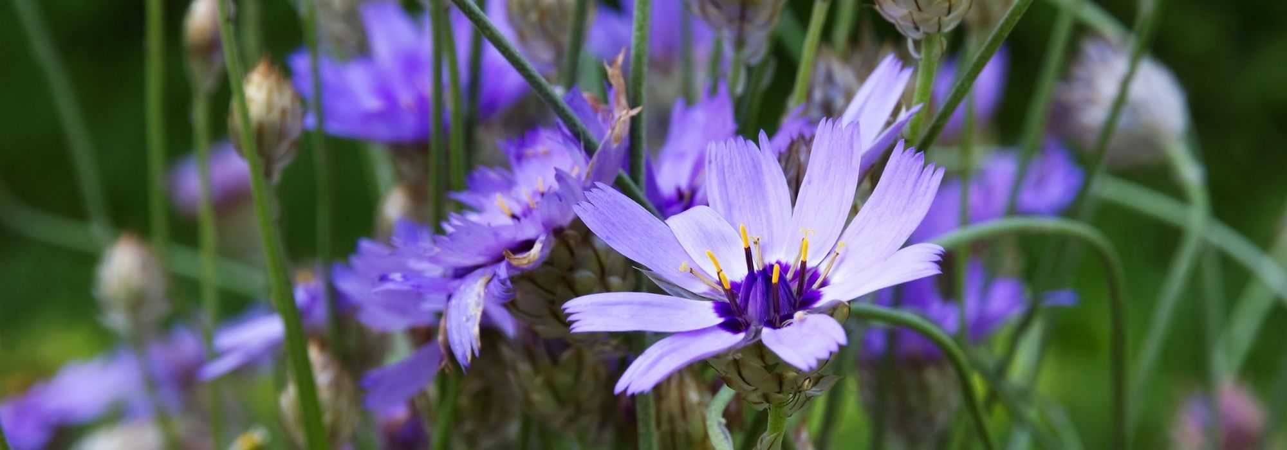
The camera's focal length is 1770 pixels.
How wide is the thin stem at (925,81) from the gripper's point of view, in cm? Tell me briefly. The breadth of the thin stem at (925,81) is about 0.2cm.
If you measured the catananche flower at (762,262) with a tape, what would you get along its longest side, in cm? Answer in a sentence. The longest side of the catananche flower at (762,262) is approximately 4.1cm.
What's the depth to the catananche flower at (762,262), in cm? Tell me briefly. The depth of the catananche flower at (762,262) is 19.4cm.
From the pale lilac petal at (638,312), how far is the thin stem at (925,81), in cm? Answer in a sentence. The 3D distance between the pale lilac petal at (638,312) and the thin stem at (925,81) comes to 4.6cm.
